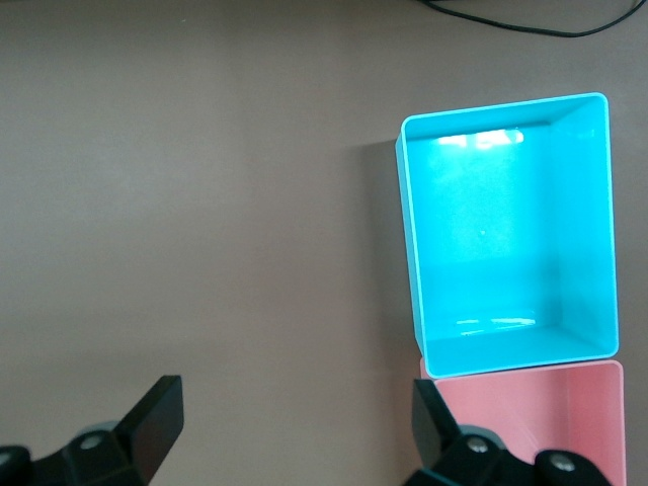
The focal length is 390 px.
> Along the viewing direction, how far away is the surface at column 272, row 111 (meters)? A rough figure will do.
0.55 m
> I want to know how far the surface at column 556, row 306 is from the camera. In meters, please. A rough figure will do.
0.58 m
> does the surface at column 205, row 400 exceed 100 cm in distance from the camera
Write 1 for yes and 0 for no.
0
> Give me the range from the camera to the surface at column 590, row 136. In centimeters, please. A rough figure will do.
48 cm
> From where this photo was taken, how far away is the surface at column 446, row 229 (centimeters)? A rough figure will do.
57 cm
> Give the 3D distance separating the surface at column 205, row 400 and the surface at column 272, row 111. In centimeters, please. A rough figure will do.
44 cm
